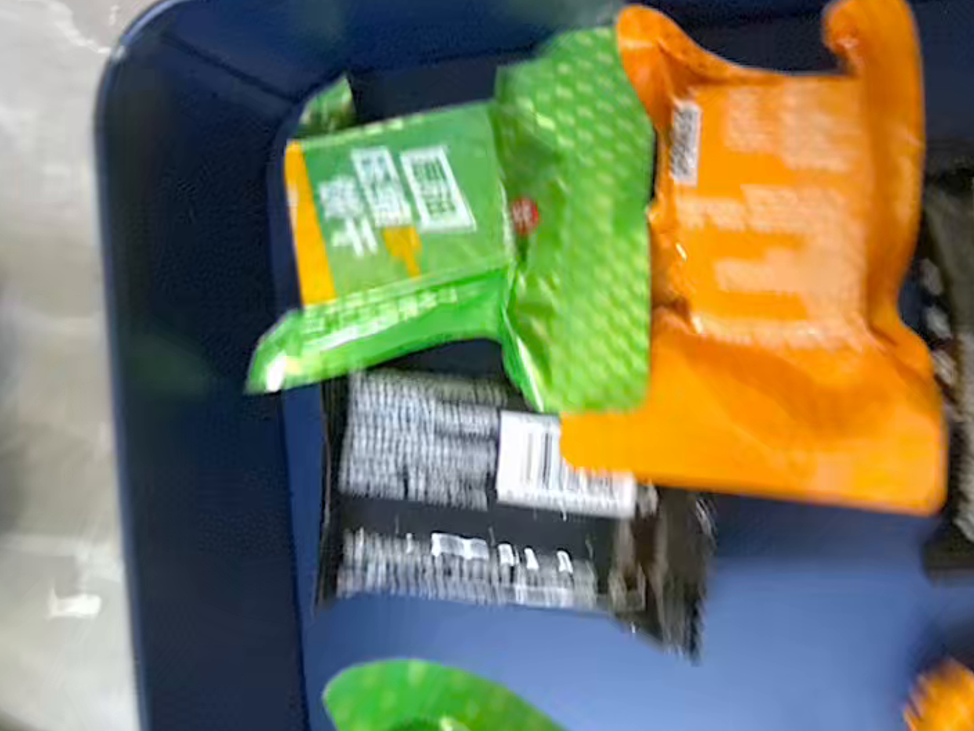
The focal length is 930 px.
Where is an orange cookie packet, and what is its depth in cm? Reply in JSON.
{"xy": [787, 392], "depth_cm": 17.5}
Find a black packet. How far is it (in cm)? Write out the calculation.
Position in the image: (455, 501)
Edge pixels: (325, 478), (712, 537)
Size in pixels = √((712 − 325)² + (537 − 478)²) = 391 px
True size ≈ 7.8 cm
Depth = focal length × true size / size in pixels = 930 × 7.8 / 391 = 18.6 cm
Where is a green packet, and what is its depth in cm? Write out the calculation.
Position in the image: (464, 213)
Edge pixels: (287, 198), (645, 225)
Size in pixels = √((645 − 287)² + (225 − 198)²) = 359 px
True size ≈ 6.8 cm
Depth = focal length × true size / size in pixels = 930 × 6.8 / 359 = 17.6 cm
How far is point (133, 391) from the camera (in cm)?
15.5
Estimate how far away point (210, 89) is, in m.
0.175
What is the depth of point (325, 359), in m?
0.181
